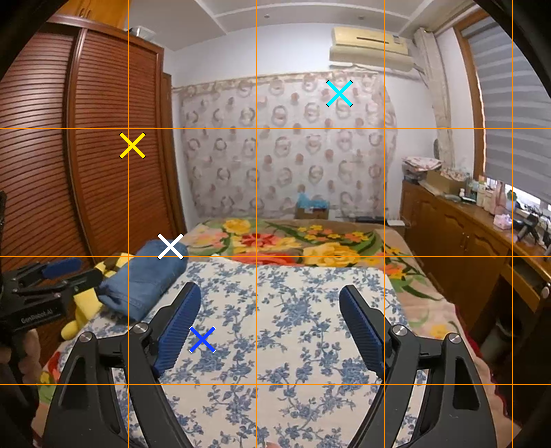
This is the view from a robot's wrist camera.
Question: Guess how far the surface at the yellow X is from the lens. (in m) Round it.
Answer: 0.9 m

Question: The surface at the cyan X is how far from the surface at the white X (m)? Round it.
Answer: 2.0 m

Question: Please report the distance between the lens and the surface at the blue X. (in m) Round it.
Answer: 0.3 m

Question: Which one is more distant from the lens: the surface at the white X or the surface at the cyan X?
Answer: the surface at the cyan X

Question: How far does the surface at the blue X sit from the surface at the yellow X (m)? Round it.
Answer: 1.1 m

